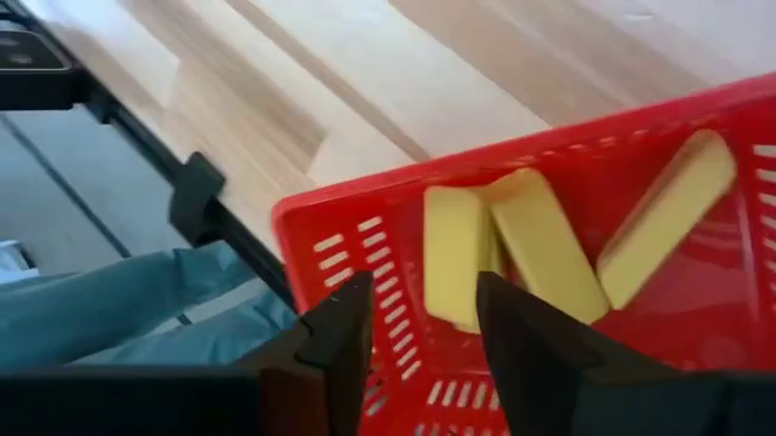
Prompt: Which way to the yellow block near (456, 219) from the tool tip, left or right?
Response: Right, I think.

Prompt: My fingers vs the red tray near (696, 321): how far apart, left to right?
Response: I'd say 9.6 centimetres right.

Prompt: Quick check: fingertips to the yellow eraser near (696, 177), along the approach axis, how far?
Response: Around 1.1 centimetres to go.

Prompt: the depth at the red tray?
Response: 13.4 centimetres or so.

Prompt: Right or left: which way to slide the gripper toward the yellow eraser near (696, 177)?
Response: It's right for the yellow eraser near (696, 177).

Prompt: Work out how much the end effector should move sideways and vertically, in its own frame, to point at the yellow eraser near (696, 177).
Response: Move the gripper 7.6 centimetres right and 2.9 centimetres up.

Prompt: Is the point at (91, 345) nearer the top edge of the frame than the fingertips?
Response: No.

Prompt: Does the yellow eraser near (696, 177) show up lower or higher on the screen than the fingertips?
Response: The yellow eraser near (696, 177) is higher in the picture.

